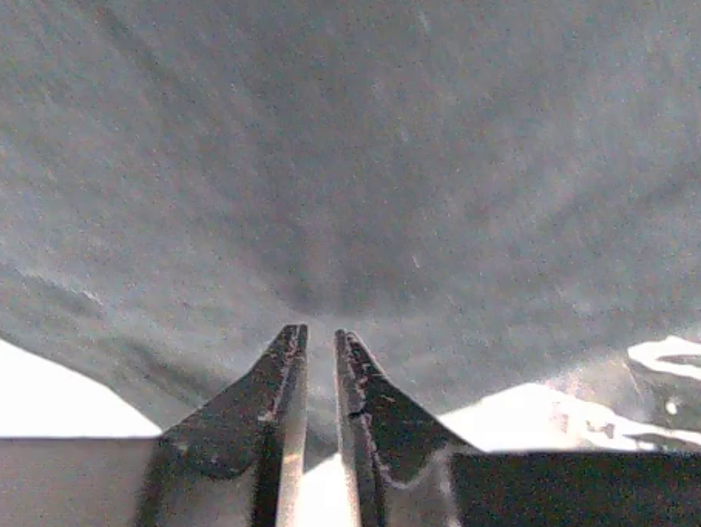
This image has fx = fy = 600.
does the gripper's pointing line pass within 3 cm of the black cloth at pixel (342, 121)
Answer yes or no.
no

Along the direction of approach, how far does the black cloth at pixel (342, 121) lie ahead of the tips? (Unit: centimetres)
1.0 cm

